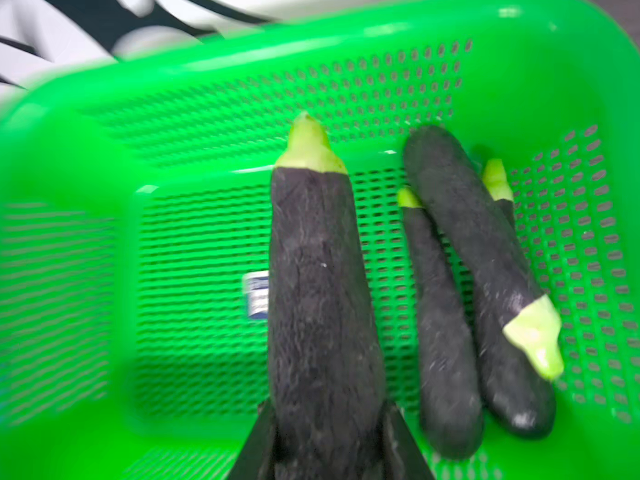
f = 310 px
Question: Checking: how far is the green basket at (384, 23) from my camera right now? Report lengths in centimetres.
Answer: 16.0

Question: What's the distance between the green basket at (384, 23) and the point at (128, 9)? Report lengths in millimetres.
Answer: 237

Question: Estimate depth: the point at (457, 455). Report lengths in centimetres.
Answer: 17.6

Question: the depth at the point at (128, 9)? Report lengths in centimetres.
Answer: 26.8

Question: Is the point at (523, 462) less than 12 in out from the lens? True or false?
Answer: True.

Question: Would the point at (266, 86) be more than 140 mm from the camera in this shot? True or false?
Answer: True.

